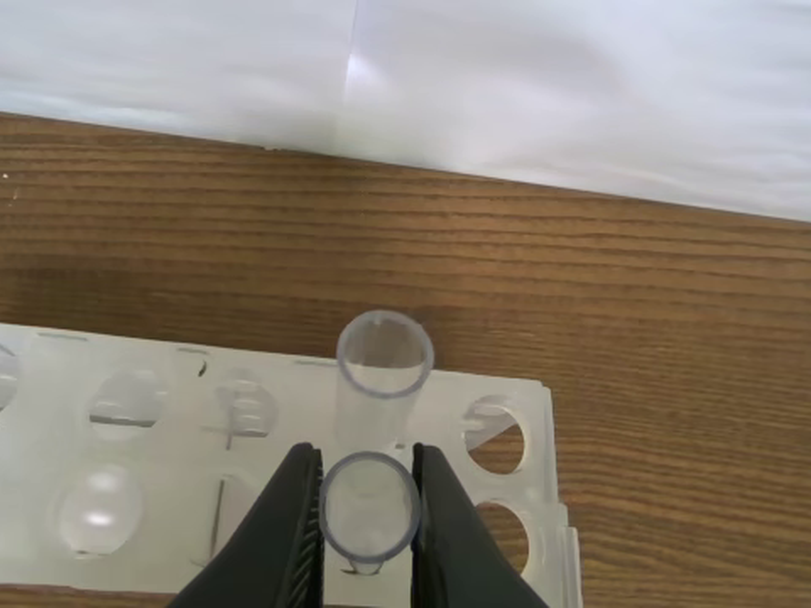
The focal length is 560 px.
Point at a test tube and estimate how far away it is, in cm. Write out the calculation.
Pixel: (386, 355)
Edges: (338, 381), (422, 382)
Span in pixels = sqrt((422 - 338)^2 + (382 - 381)^2) = 84 px
Actual span: about 1.6 cm
Distance from the camera = focal length * actual span / span in pixels = 560 * 1.6 / 84 = 10.7 cm
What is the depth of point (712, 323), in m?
0.27
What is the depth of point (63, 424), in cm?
12.4
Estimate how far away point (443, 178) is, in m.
0.28
